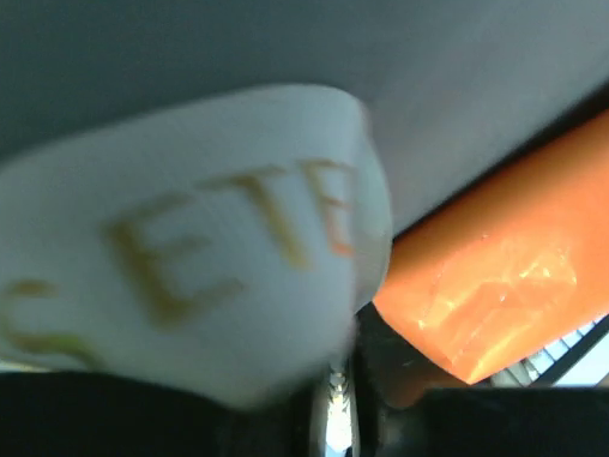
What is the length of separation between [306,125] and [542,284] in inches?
4.72

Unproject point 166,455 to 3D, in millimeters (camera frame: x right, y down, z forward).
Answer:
(-9, 15, 31)

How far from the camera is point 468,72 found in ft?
0.251

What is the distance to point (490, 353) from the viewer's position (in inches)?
6.10

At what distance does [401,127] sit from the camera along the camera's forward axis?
0.082m

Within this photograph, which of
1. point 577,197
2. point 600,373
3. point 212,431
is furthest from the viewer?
point 600,373

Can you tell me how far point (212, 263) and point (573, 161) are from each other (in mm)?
125

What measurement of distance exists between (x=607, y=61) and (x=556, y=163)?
0.034 m

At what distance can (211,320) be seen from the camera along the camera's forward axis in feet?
0.202

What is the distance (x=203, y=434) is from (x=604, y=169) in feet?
0.480

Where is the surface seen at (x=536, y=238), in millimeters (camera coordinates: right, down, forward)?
(73, 3, 142)

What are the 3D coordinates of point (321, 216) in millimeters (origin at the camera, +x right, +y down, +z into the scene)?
(3, -2, 67)

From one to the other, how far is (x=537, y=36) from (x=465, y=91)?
1.5cm

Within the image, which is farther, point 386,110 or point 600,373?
point 600,373

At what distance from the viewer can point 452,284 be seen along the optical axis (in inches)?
5.78

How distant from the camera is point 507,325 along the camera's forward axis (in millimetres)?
151

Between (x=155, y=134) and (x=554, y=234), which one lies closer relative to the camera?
(x=155, y=134)

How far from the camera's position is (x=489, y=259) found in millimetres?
144

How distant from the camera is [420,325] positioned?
15.2 cm

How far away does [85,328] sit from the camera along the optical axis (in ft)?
0.185

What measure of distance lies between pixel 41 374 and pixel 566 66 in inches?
4.41

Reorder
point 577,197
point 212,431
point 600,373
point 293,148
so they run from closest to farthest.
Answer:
point 212,431
point 293,148
point 577,197
point 600,373
